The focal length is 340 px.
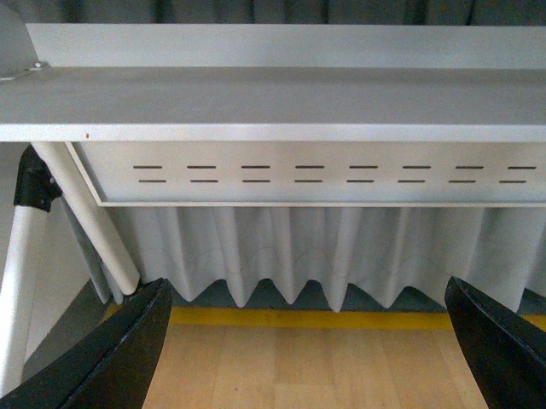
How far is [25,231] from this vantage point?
1.528ft

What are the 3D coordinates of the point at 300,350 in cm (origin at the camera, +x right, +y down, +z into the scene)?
(6.0, 30.1, 72.2)

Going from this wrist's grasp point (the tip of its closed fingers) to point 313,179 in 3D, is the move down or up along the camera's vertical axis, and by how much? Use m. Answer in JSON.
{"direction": "up", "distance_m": 0.074}

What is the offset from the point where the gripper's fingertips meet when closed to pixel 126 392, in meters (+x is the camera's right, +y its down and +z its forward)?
(-0.042, 0.020, -0.025)

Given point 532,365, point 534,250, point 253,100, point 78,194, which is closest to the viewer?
point 532,365

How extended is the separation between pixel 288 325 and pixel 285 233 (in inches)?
9.28

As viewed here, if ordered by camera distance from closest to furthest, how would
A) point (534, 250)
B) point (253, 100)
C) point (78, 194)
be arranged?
1. point (253, 100)
2. point (78, 194)
3. point (534, 250)

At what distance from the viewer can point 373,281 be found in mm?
793

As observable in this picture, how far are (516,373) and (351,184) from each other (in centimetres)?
53.6

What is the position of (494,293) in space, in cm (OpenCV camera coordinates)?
(44.6, 16.9, 67.8)

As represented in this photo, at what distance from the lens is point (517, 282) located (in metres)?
0.633

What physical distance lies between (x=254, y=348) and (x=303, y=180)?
38.4 centimetres

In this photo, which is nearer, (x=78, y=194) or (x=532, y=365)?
(x=532, y=365)

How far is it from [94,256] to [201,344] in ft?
0.997

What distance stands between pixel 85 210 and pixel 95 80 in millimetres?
206

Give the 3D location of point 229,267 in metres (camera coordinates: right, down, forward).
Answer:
(-0.093, 0.128, 0.742)

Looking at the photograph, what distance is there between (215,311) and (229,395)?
0.209 metres

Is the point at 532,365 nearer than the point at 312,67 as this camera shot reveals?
Yes

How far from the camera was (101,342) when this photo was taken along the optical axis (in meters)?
0.072

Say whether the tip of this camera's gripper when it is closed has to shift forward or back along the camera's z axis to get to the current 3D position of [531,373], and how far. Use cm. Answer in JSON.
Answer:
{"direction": "back", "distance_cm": 3.2}

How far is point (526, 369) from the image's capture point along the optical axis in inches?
2.79

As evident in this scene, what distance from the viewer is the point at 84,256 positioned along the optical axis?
2.338 feet

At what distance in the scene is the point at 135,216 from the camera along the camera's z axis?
702mm

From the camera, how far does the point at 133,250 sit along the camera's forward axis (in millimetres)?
751

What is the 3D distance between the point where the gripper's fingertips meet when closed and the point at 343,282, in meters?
0.680

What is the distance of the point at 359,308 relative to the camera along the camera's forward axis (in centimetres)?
81.8

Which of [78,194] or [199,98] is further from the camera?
[78,194]
